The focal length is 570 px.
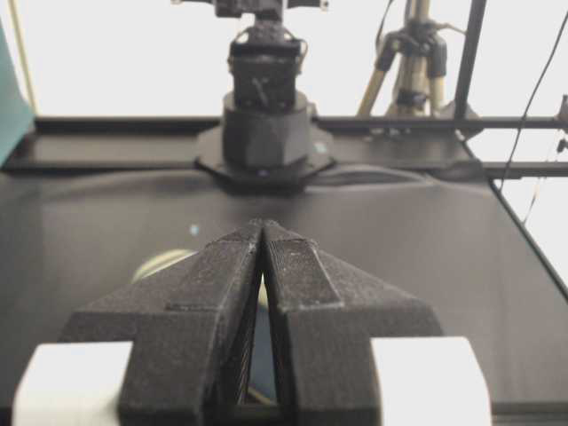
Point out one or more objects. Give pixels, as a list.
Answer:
- pale toe cap (161, 263)

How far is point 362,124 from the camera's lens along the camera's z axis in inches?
36.87

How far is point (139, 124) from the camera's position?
3.097 ft
